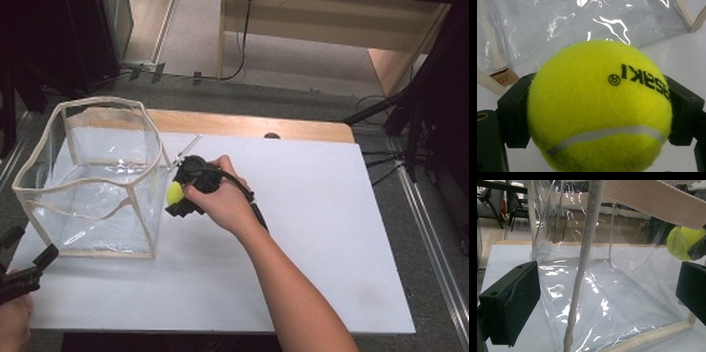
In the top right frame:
Input: How far into the scene is the tennis ball seen at (599,107), counting from the camera (millimeters)?
Output: 57mm.
Input: I want the one farther from the camera, pixel (522,59) or pixel (500,91).
Output: Pixel (522,59).
Input: Measure pixel (500,91) to the tennis ball seen at (599,107), straight line. [millimeters]
Output: 136mm.
Input: Give the 3D distance separating pixel (522,59) and pixel (533,94). [millimeters]
Output: 146mm.
Input: Taking 200mm as the threshold, is pixel (533,85) beyond it from the camera? (yes/no)
Output: No.
Input: What distance is pixel (533,94) from the camera at (millimeters)?
Output: 68mm.
Input: Compared with pixel (602,57), is pixel (586,18) farther from the camera? (yes/no)
Output: Yes.
